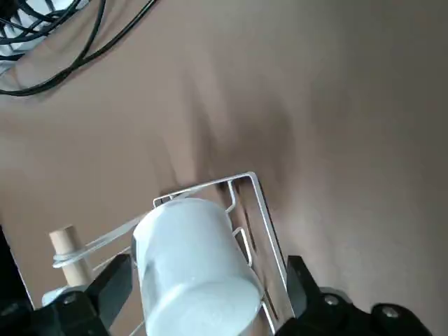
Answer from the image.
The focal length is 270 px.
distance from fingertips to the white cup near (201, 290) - 1.0 inches
